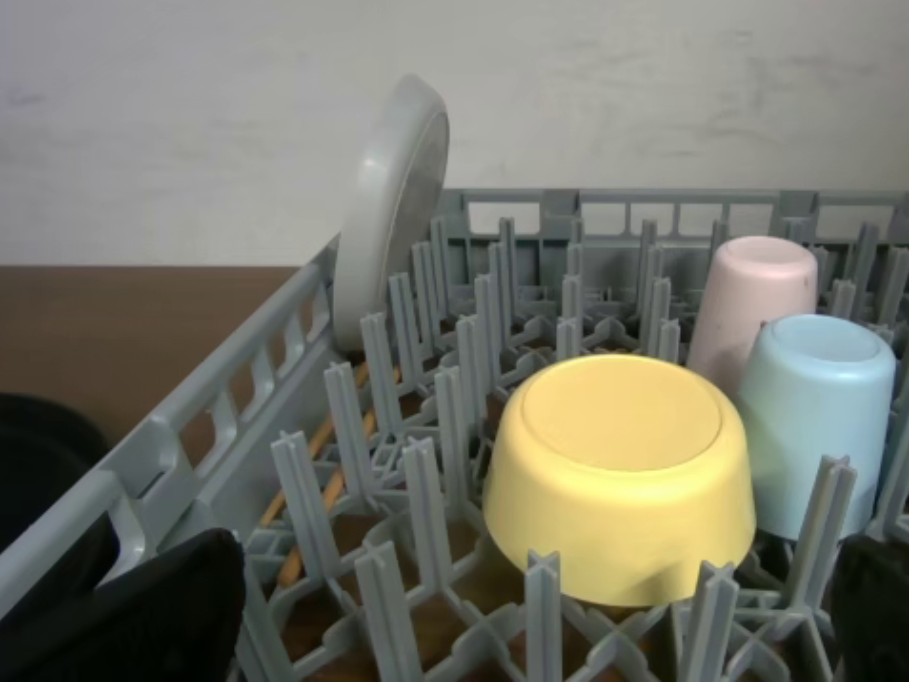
distance the plate near (387,206) to the bowl near (620,471) (centimetres) = 20
the bowl est. width (centimetres) = 10
camera depth of the plate (centimetres) = 34
